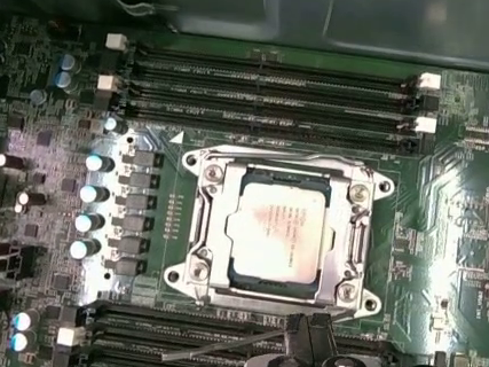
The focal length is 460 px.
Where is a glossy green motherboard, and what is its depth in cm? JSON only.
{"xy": [488, 218], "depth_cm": 21.9}
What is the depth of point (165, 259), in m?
0.218
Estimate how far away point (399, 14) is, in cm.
18.2
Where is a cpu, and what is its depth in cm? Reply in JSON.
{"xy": [274, 228], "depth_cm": 21.2}
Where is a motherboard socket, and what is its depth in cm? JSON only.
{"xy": [356, 240], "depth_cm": 21.1}
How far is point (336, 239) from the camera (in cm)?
21.1
